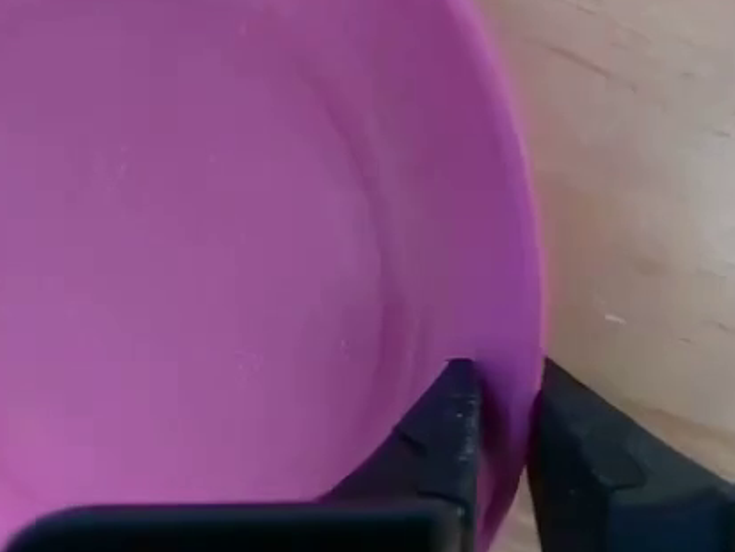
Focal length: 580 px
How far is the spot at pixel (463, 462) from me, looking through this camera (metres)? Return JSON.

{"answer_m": 0.065}

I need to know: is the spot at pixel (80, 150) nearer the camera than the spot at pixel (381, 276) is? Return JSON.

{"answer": false}

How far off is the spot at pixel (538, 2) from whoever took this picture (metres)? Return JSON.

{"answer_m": 0.107}

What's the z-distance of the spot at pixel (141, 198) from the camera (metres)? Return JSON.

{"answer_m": 0.138}

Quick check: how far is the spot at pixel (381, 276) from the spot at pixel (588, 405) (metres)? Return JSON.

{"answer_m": 0.051}

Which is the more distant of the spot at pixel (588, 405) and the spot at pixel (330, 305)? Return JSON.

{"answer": "spot at pixel (330, 305)"}

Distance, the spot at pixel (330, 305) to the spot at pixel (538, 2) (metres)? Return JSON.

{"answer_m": 0.072}

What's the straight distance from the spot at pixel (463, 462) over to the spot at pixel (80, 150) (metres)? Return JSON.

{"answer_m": 0.119}

